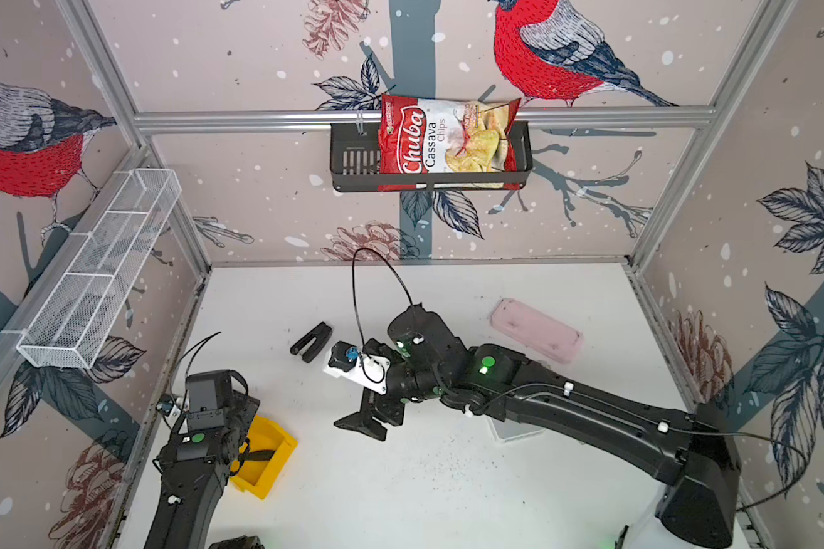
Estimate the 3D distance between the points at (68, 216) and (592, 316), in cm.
112.5
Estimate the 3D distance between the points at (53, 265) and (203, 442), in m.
0.416
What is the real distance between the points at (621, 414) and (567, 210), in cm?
80.3
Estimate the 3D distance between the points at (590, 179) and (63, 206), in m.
1.093
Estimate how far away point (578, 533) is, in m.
0.810
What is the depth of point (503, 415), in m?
0.531
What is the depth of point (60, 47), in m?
0.786
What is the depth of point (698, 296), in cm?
112.1
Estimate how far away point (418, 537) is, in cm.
81.2
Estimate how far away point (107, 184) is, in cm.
87.6
